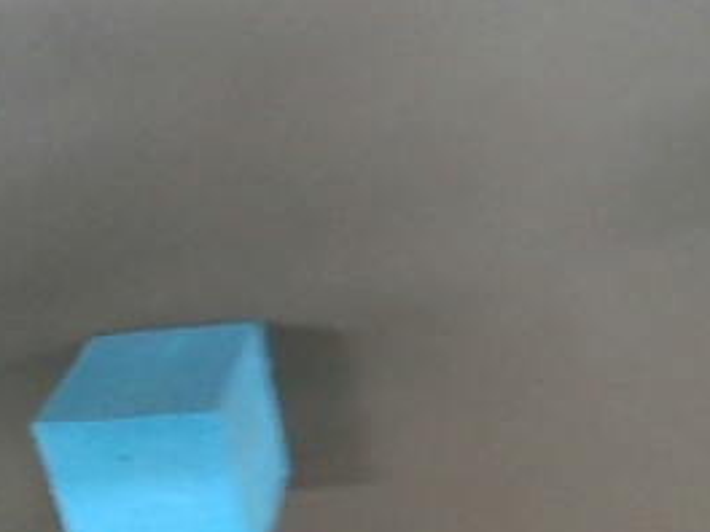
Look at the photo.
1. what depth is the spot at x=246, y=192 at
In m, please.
~0.330 meters
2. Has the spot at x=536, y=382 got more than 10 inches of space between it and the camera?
Yes
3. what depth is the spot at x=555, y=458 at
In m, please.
~0.360 meters
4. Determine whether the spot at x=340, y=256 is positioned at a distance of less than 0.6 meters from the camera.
Yes
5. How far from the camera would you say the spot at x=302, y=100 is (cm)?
~31.6 centimeters
